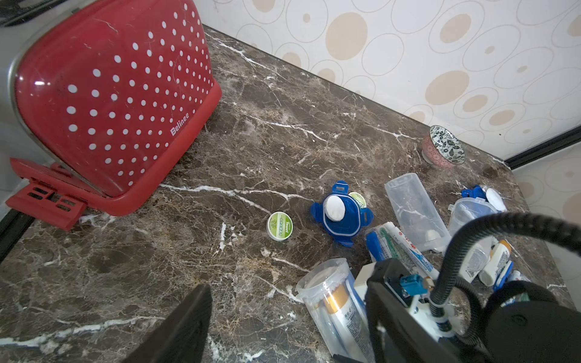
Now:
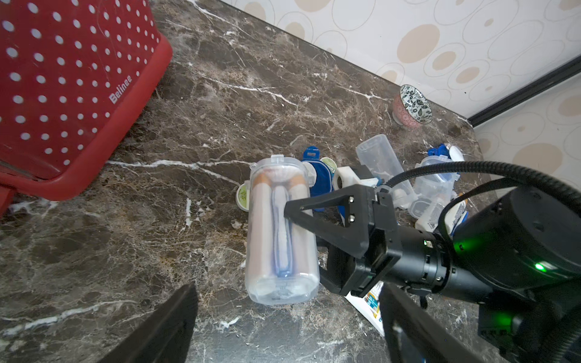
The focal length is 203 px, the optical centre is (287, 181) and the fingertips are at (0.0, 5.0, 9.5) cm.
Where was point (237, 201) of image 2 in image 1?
[268, 229]
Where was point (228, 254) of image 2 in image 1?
[256, 282]
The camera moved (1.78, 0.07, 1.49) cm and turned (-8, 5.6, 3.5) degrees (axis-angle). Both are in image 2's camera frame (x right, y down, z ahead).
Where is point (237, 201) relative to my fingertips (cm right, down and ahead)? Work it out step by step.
Same point in image 1: (268, 229)
Lens distortion: small
Corrected for the turn = (268, 229) rotated by (8, -5.6, -3.5) degrees = (250, 202)
Parallax in x = 250 - 237 = 13 px
Pixels from centre = 250 - 287 = -37 px
Depth = (focal length * move right - pixels from centre * move ahead) / parallax = (203 * 1.78 - (-37) * 1.49) / 13 = (361.34 - (-55.13)) / 13 = 416.47 / 13 = 32.0 cm
Right of the camera ≈ -7.8 cm
Down from the camera ≈ 2.9 cm
Offset = (right, down, depth) - fingertips = (-7.8, 2.9, 32.0) - (0.0, 5.0, 9.5) = (-7.8, -2.1, 22.5) cm
Between the fingers? no
